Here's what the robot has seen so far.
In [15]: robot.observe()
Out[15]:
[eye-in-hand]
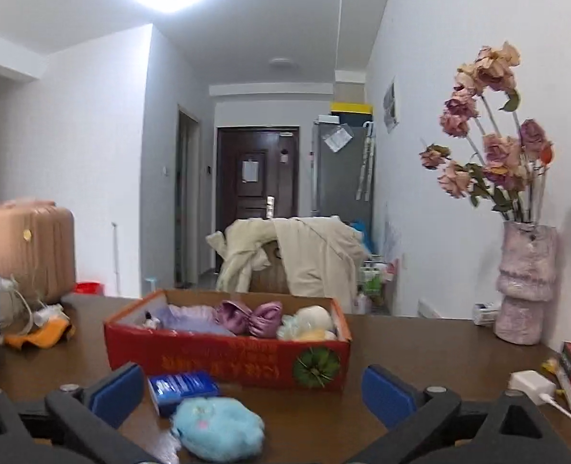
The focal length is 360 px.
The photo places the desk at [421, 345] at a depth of 22.3 inches.
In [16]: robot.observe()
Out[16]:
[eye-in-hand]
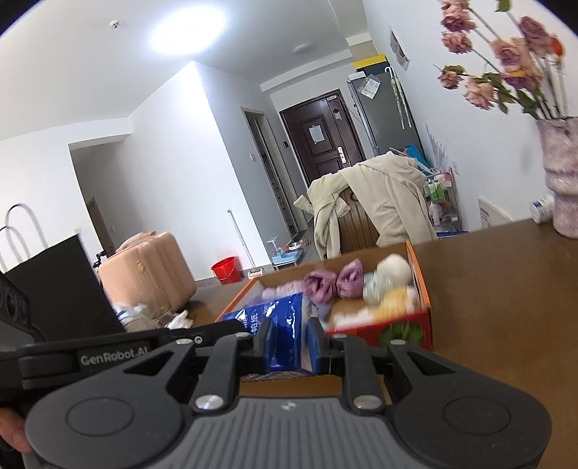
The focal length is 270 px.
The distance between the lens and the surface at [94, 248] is 89.6 inches.
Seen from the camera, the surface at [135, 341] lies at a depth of 7.1 inches.
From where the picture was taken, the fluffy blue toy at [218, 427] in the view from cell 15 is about 10.4 inches away.
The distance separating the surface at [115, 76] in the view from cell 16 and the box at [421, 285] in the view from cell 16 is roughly 119.7 inches.
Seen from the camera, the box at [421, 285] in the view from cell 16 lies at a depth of 11.8 inches.
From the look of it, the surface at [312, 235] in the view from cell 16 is 151.2 inches from the camera.
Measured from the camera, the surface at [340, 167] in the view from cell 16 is 171.6 inches away.
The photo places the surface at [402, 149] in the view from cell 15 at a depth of 79.7 inches.
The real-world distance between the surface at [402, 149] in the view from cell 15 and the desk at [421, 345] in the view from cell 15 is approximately 66.2 inches.
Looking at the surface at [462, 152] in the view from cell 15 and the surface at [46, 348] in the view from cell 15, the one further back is the surface at [462, 152] in the view from cell 15.
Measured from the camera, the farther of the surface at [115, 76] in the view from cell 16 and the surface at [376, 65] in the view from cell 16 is the surface at [376, 65] in the view from cell 16.
